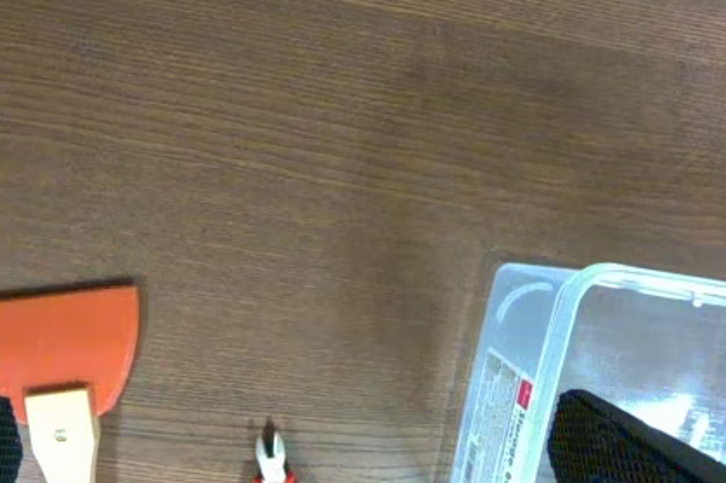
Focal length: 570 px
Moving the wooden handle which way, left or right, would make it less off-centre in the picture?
Right
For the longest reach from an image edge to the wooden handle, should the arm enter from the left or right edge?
Right
